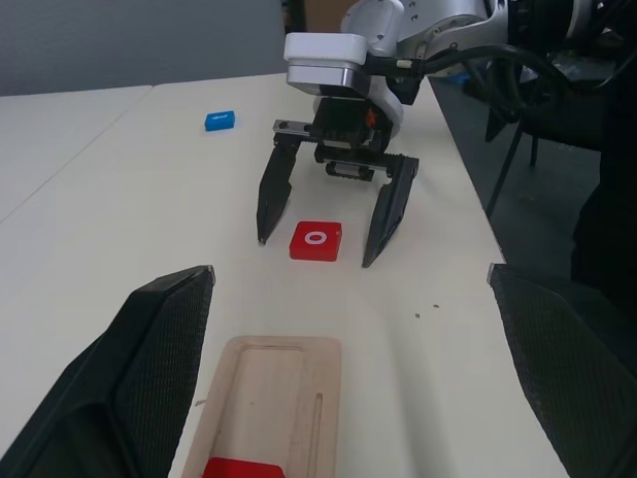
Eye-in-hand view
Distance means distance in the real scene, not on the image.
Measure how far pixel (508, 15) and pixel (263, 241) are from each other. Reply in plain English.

Somewhere around 22.0cm.

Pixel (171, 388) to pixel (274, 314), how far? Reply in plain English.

About 15.4cm.

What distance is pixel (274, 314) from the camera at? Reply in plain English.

It's roughly 23.0cm from the lens.

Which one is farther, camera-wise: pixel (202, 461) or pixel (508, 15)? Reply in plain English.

Pixel (508, 15) is the more distant one.

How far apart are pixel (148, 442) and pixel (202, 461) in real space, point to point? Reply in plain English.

Around 11.8cm, point to point.

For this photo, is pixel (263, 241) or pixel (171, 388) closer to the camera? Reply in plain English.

It's pixel (171, 388).

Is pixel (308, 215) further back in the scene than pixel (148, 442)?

Yes.

